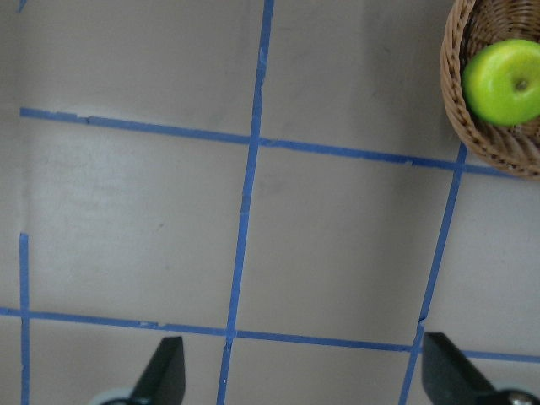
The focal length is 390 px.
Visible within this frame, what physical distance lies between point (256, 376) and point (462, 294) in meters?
0.279

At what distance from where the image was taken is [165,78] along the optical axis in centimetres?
41.1

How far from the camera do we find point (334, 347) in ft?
1.628

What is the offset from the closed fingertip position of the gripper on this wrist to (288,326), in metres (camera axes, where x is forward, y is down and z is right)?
(0.326, 0.095, 0.008)

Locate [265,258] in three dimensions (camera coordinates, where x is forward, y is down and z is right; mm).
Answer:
(464, 66, -8)

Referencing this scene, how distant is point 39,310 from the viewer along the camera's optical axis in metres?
0.466

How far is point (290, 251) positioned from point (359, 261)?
3.29 inches

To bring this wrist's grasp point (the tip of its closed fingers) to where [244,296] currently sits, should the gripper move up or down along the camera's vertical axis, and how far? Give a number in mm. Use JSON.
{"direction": "down", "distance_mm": 56}

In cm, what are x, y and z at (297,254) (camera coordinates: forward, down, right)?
(46.4, 6.1, 3.0)

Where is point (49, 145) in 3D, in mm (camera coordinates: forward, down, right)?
(422, -61, -239)

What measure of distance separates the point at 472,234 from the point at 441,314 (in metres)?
0.109

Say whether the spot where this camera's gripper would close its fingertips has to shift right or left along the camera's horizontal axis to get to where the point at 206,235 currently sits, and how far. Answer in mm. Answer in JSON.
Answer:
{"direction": "left", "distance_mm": 87}

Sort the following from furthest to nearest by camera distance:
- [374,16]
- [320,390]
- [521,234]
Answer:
[320,390] > [521,234] > [374,16]

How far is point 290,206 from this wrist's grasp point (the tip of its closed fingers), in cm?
29.5

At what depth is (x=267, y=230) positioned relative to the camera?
0.456 metres

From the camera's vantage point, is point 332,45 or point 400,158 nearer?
point 332,45

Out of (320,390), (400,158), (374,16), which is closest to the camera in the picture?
(374,16)

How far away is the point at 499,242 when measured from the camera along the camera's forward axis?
1.553 ft

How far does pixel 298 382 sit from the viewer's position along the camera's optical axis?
1.660 feet

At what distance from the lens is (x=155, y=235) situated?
451 mm

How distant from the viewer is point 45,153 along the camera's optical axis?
0.423m

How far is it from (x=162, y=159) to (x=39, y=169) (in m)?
0.134

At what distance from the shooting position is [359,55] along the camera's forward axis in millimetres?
415

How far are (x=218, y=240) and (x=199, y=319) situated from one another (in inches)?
4.13

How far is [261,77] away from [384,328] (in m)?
0.338

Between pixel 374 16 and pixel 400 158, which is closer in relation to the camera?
pixel 374 16
